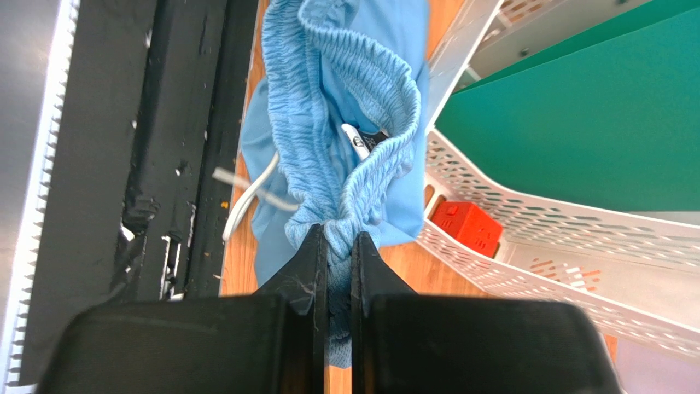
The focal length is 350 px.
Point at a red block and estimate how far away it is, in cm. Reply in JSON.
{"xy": [460, 218], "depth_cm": 41.0}
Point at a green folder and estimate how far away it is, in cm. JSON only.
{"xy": [575, 126], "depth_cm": 30.5}
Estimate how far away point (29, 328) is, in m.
0.289
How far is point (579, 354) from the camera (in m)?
0.031
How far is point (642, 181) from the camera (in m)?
0.315
